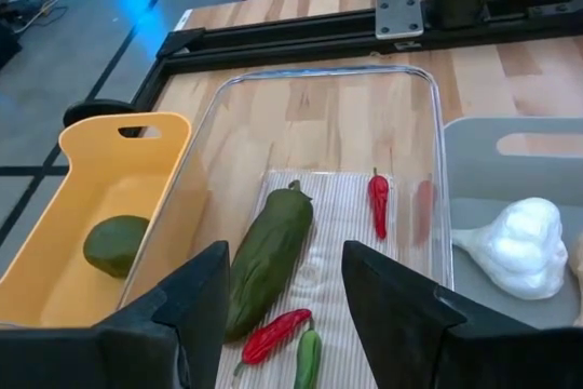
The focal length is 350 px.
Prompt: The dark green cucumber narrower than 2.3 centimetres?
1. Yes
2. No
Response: 2

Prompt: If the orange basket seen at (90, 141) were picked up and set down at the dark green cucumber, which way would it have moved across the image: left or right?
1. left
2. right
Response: 2

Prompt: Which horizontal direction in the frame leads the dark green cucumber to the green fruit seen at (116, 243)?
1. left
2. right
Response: 1

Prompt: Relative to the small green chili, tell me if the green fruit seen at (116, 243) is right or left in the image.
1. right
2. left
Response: 2

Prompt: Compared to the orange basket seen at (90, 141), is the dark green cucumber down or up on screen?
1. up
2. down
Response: 2

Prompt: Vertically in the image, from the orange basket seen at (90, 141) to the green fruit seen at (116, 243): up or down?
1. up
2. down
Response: 2

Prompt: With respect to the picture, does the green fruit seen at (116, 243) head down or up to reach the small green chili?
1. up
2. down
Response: 2

